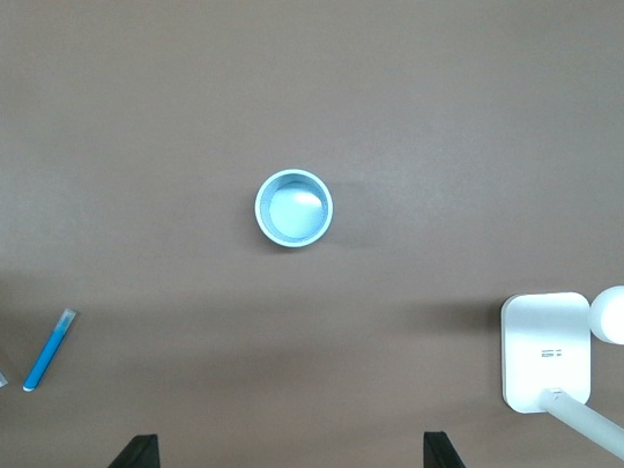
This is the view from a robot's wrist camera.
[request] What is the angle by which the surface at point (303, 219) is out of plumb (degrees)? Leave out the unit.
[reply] 87
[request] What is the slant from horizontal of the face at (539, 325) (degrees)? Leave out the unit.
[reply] 2
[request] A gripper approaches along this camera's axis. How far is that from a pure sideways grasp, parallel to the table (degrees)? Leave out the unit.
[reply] 88
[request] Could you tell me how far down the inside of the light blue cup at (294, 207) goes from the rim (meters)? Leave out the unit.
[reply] 0.085
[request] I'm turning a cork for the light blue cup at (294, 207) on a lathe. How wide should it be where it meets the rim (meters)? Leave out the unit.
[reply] 0.084
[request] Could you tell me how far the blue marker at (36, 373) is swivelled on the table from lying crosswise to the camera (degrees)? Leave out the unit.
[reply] 59
